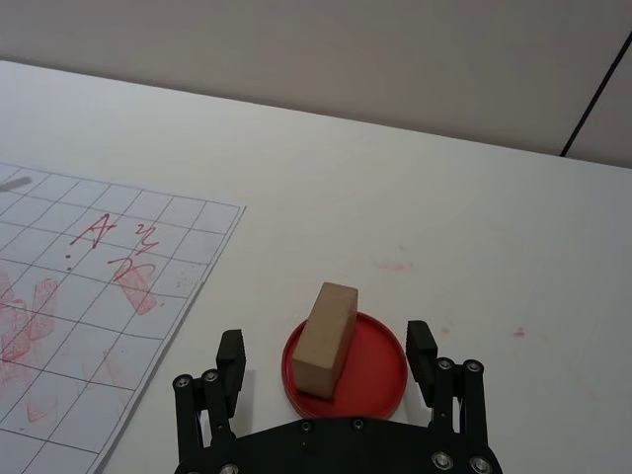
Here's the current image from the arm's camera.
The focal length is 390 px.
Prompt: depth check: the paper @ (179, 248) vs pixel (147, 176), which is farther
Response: Pixel (147, 176).

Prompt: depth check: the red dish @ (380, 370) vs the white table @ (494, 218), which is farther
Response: The white table.

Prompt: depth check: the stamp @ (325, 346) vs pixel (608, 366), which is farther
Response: Pixel (608, 366).

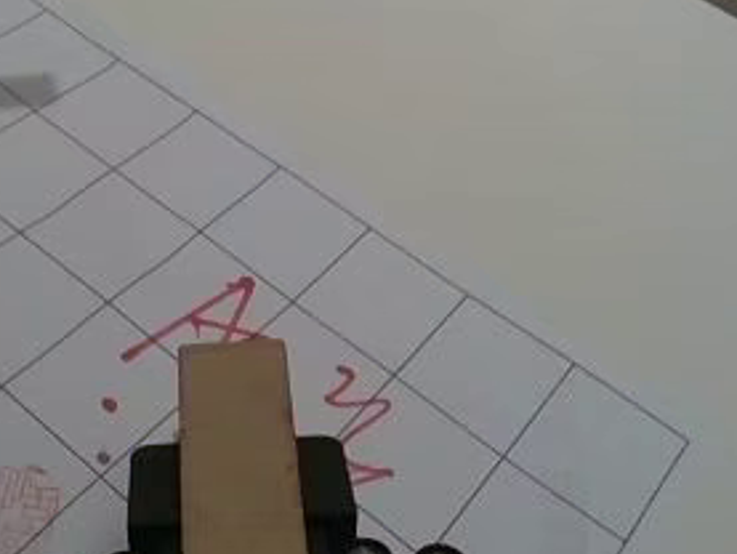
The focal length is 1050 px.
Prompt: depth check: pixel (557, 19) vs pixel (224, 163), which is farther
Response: Pixel (557, 19).

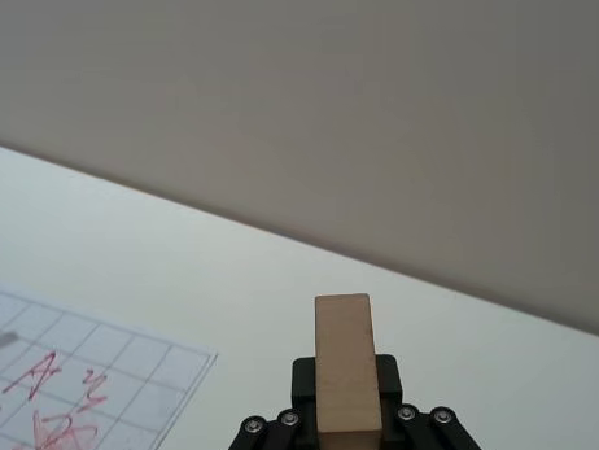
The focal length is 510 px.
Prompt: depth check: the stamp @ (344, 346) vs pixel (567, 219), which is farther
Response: Pixel (567, 219).

